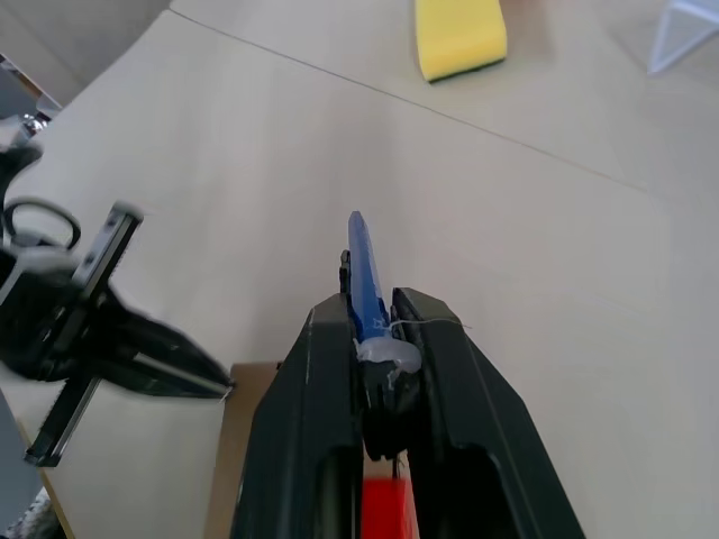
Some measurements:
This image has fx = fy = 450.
[INFO] the spot at pixel (322, 358) compared to the spot at pixel (215, 209), nearer: spot at pixel (322, 358)
[INFO] the spot at pixel (580, 57) distance from viewpoint (cm): 33.2
[INFO] closer: the spot at pixel (390, 353) or the spot at pixel (464, 48): spot at pixel (390, 353)
[INFO] viewer distance to the spot at pixel (36, 462) (cm): 19.6
[INFO] the spot at pixel (555, 145) camera distance (cm): 30.4
[INFO] the spot at pixel (580, 57) distance from the spot at pixel (322, 358) (cm): 36.3
[INFO] Euclidean the spot at pixel (215, 209)–the spot at pixel (390, 353) (cm): 34.4
